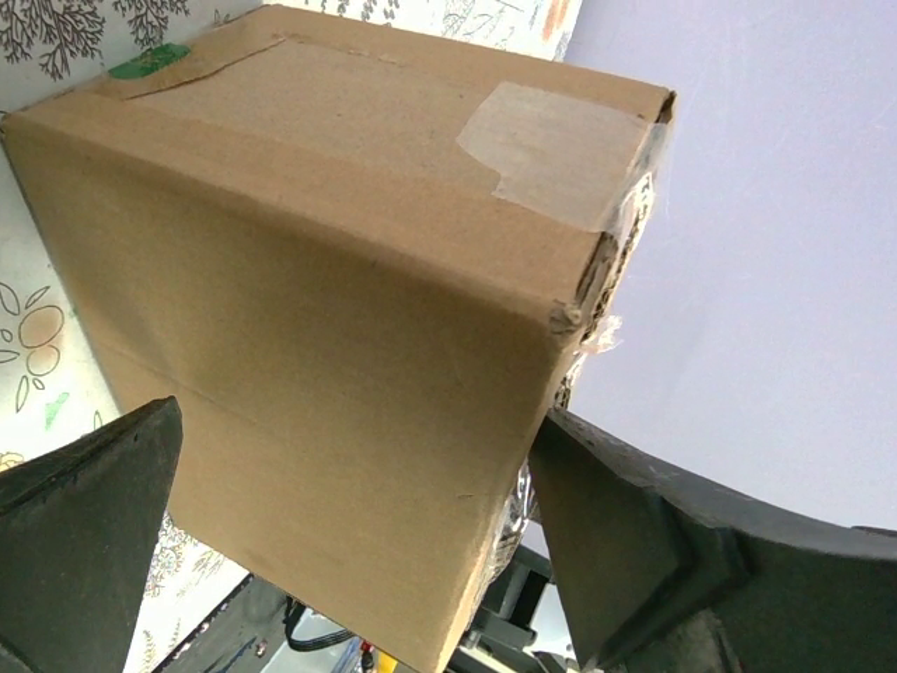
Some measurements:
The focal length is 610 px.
Prompt: Compute the distance between the fingertips and the box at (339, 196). Use centimetres. Leave out the unit.
Response: 6.5

